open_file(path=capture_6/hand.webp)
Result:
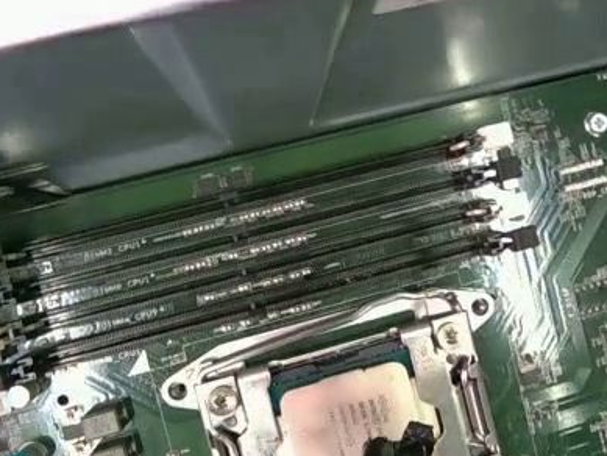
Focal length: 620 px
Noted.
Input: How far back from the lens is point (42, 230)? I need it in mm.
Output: approximately 185 mm
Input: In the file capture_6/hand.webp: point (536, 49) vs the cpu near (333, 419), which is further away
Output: the cpu near (333, 419)
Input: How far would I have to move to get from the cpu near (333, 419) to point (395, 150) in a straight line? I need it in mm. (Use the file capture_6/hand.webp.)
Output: approximately 82 mm
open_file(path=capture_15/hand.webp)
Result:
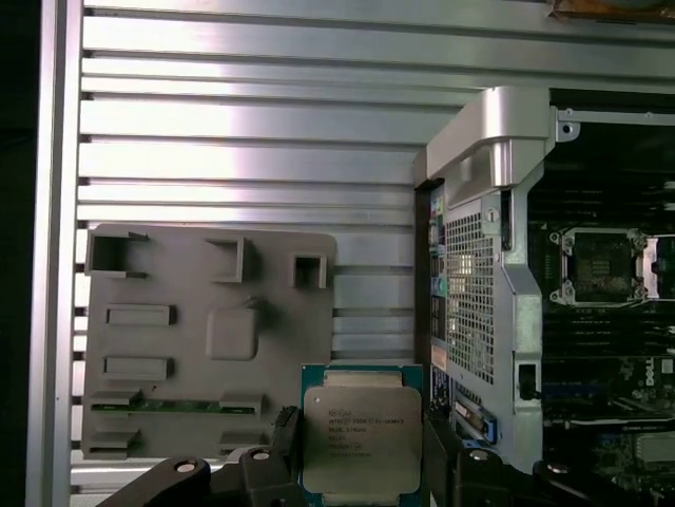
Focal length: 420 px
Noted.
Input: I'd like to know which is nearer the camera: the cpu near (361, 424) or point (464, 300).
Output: the cpu near (361, 424)
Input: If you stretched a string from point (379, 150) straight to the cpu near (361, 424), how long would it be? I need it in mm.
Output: approximately 302 mm
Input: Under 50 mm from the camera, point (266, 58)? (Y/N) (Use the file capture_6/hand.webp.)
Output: N
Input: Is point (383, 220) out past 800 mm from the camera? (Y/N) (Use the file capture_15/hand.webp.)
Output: N
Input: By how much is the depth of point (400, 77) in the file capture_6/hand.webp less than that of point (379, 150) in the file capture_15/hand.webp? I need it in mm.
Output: 267 mm
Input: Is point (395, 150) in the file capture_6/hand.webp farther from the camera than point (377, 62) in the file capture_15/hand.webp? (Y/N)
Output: N
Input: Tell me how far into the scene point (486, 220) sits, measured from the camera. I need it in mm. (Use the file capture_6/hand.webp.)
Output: approximately 182 mm
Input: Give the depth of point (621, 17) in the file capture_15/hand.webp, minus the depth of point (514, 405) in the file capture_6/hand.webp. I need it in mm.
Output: 227 mm
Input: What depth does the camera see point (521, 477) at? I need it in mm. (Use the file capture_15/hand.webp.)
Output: approximately 109 mm
